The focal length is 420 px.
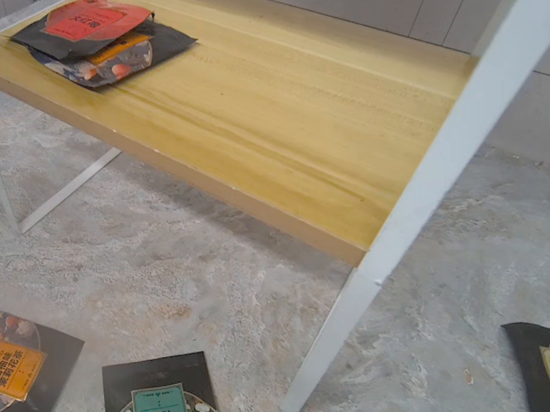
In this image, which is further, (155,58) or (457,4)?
(457,4)

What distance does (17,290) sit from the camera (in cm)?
31.8

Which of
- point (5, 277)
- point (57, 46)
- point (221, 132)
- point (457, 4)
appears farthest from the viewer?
point (457, 4)

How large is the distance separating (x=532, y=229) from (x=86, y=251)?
0.432m

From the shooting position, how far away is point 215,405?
289 millimetres

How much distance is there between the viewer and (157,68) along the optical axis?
0.890ft

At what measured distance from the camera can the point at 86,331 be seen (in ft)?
1.007

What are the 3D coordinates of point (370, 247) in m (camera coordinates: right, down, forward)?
(0.036, 0.017, 0.185)

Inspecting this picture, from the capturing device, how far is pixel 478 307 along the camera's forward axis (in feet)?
1.319

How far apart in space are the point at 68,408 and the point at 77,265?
0.412 ft

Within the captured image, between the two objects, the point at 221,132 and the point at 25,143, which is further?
the point at 25,143

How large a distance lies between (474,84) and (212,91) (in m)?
0.154

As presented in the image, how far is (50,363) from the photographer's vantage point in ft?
0.924

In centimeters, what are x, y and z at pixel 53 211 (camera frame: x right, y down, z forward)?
(-22.3, 0.4, 38.7)

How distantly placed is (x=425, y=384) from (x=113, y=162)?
35.7 cm

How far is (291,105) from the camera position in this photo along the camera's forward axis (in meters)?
0.259

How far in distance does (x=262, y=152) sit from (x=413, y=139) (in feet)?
0.263

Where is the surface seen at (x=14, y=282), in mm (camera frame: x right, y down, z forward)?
(-229, 62, 323)

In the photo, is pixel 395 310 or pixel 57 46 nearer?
pixel 57 46

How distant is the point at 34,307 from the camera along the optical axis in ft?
1.023

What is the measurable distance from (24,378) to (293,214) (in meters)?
0.235

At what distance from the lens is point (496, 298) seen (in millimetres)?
412

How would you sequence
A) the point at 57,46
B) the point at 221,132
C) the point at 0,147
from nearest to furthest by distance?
the point at 221,132, the point at 57,46, the point at 0,147
